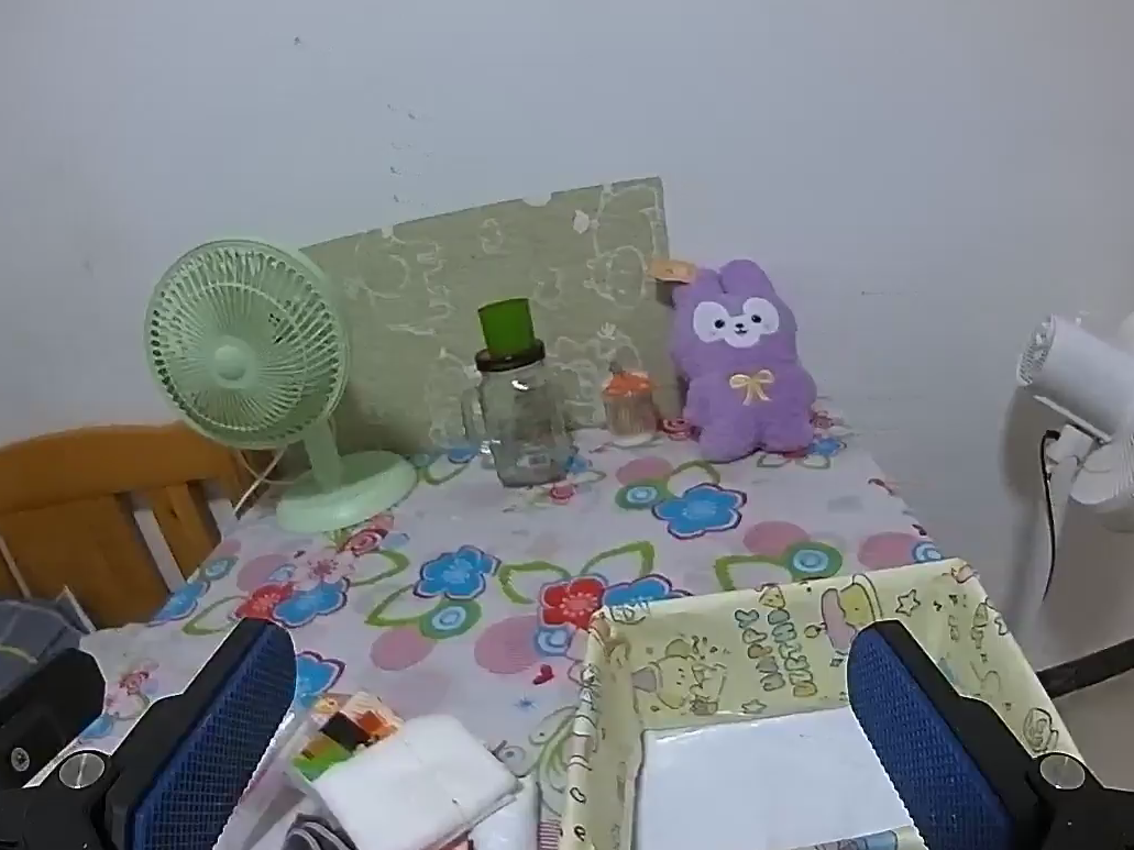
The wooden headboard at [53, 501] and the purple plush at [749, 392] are 111 centimetres apart.
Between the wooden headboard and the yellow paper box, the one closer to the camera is the yellow paper box.
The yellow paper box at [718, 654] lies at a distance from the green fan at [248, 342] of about 49 centimetres.
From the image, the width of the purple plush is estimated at 12 centimetres.
